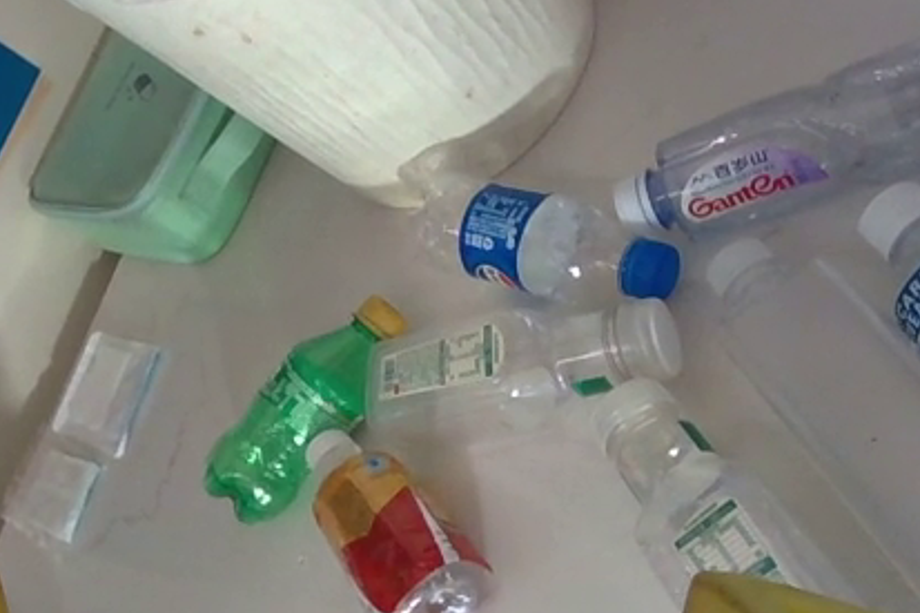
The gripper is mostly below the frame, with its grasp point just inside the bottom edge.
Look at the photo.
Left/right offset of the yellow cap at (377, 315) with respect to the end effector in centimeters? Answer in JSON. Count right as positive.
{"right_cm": 2.2}
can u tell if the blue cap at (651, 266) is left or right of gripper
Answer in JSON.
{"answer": "right"}
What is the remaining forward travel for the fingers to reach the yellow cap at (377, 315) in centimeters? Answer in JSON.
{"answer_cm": 40.2}
